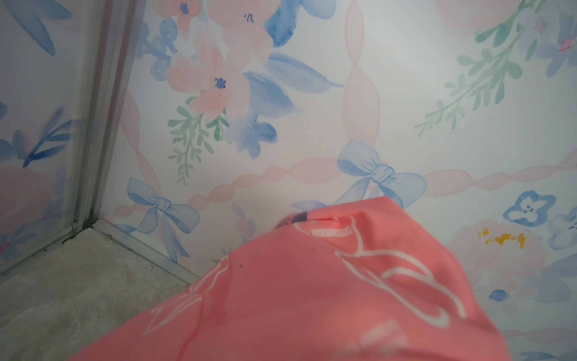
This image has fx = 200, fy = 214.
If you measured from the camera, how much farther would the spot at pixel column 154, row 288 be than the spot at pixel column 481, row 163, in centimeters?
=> 7.5
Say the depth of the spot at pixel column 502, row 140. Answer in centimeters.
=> 27.4
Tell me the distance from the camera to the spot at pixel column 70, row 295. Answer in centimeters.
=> 29.7
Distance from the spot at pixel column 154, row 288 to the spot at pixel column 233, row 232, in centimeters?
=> 16.3
